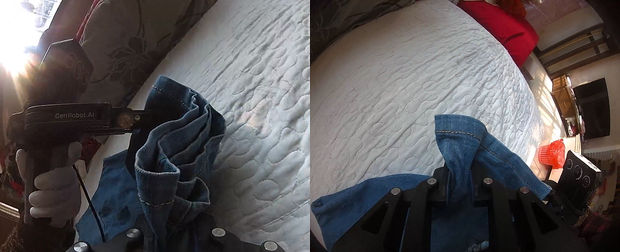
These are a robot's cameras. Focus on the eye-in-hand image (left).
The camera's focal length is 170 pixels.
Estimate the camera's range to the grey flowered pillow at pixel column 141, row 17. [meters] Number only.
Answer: 0.391
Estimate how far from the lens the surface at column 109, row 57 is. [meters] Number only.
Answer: 0.460
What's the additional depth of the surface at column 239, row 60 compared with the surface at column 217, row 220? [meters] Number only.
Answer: 0.061
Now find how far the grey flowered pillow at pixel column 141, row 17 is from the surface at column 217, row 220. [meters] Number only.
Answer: 0.464
